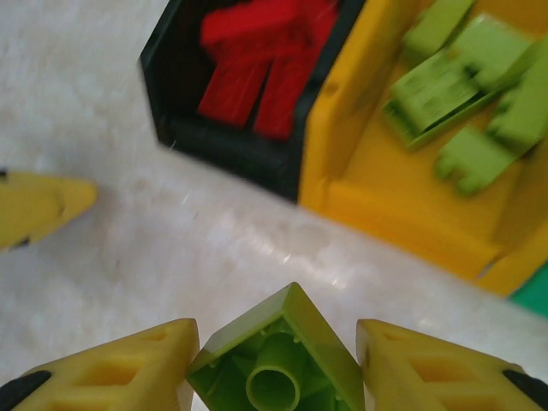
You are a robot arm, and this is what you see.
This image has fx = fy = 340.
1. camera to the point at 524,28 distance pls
Around 21.4 centimetres.
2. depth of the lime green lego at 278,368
Around 7.5 centimetres.
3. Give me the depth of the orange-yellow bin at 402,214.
Around 17.7 centimetres.
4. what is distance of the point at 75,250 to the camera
Around 29.3 centimetres.
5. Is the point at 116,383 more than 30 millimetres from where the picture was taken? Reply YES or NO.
YES.
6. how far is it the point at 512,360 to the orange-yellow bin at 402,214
Around 10.8 centimetres.
